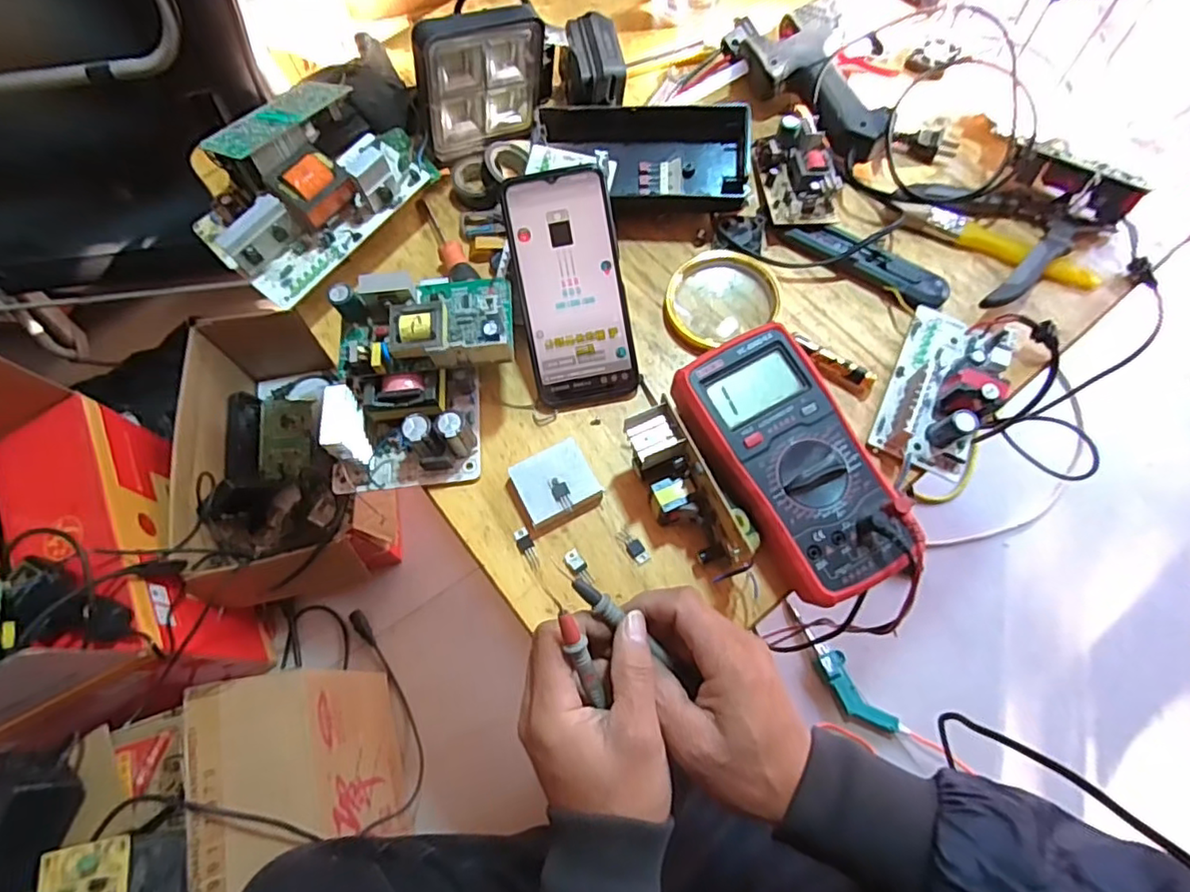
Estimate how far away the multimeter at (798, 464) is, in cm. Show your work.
Edges: (715, 348), (874, 586)
Actual size across the view ≈ 19.0 cm
Size in the image = √((874 − 715)² + (586 − 348)²) = 286 px
Focal length ≈ 620 px
Distance = focal length × actual size ÷ size in the image = 620 × 19.0 ÷ 286 = 41.2 cm
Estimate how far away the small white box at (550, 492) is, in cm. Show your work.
Edges: (517, 505), (591, 467)
Actual size across the view ≈ 5.9 cm
Size in the image = √((591 − 517)² + (505 − 467)²) = 83 px
Distance = focal length × actual size ÷ size in the image = 620 × 5.9 ÷ 83 = 44.1 cm
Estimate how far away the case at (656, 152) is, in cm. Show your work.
Edges: (535, 140), (751, 139)
Actual size across the view ≈ 18.4 cm
Size in the image = √((751 − 535)² + (140 − 139)²) = 216 px
Distance = focal length × actual size ÷ size in the image = 620 × 18.4 ÷ 216 = 52.8 cm
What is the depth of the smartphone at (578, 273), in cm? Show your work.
Edges: (551, 170), (589, 406)
Actual size across the view ≈ 17.7 cm
Size in the image = √((589 − 551)² + (406 − 170)²) = 239 px
Distance = focal length × actual size ÷ size in the image = 620 × 17.7 ÷ 239 = 45.9 cm
